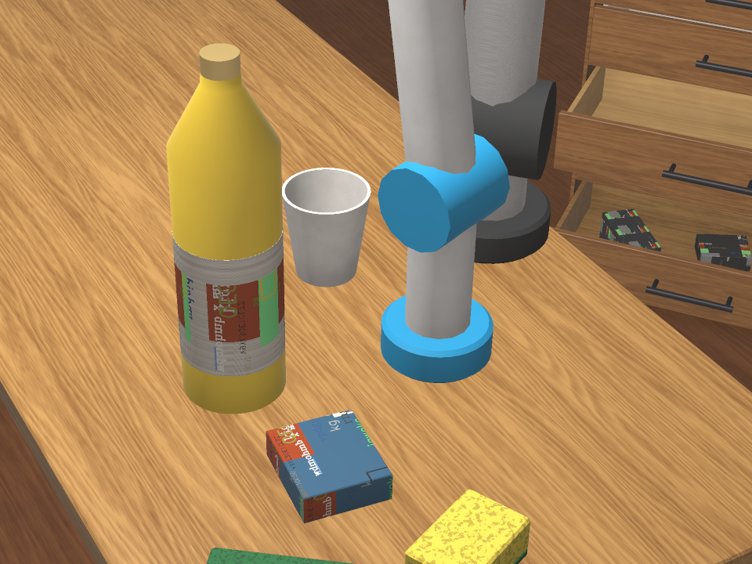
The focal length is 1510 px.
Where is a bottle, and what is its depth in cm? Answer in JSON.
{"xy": [228, 242], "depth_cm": 115.9}
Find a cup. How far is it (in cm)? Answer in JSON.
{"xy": [326, 233], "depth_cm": 136.5}
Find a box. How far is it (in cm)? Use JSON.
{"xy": [328, 465], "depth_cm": 116.8}
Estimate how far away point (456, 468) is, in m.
1.21
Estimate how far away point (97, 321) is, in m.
1.36
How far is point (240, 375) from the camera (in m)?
1.24
